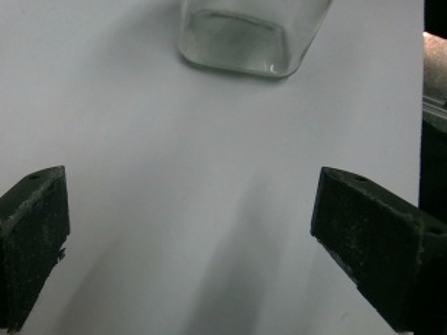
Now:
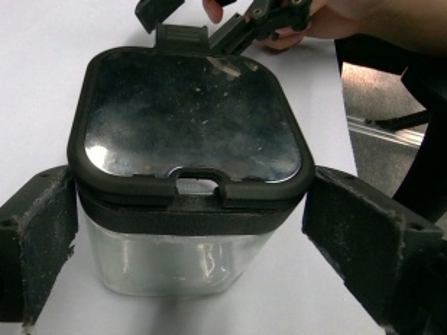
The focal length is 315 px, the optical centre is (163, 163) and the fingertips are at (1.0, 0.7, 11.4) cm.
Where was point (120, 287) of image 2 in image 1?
[194, 56]
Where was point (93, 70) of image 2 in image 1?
out of view
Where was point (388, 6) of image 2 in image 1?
out of view
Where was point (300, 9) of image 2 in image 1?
out of view
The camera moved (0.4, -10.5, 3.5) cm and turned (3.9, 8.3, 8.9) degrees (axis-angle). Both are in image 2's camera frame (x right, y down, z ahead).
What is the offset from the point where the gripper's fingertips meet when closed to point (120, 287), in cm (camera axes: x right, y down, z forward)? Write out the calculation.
Match in image 1: (194, 56)
Lens distortion: small
Without the rotation = (194, 56) rotated by (-3.9, -8.3, -8.9) degrees = (133, 79)
Disparity in y = 79 - 287 = -208 px
Pixels from centre = 79 - 163 = -84 px
Depth = (focal length * move down - pixels from centre * move ahead) / disparity = (315 * (-10.5) - (-84) * 3.5) / (-208) = (-3307.5 - (-294)) / (-208) = -3013.5 / (-208) = 14.5 cm
Right of the camera = (x - centre x) * depth / focal length = (120 - 163) * 14.5 / 315 = -2.0 cm
Down from the camera = (y - centre y) * depth / focal length = (287 - 163) * 14.5 / 315 = 5.7 cm
From the fingertips = (right, down, depth) - fingertips = (-2.0, 5.7, 14.5) - (1.0, 0.7, 11.4) = (-3.0, 5.0, 3.1) cm
Between the fingers? no
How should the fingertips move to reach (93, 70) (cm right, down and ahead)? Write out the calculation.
Match in image 1: out of view, so can't triangulate
Estimated depth ≈ 9.8 cm
Right of the camera = (x - centre x) * depth / focal length = (93 - 163) * 9.8 / 315 = -2.2 cm
Down from the camera = (y - centre y) * depth / focal length = (70 - 163) * 9.8 / 315 = -2.9 cm
From the fingertips = (right, down, depth) - fingertips = (-2.2, -2.9, 9.8) - (1.0, 0.7, 11.4) = (-3.2, -3.6, -1.6) cm
Between the fingers? no
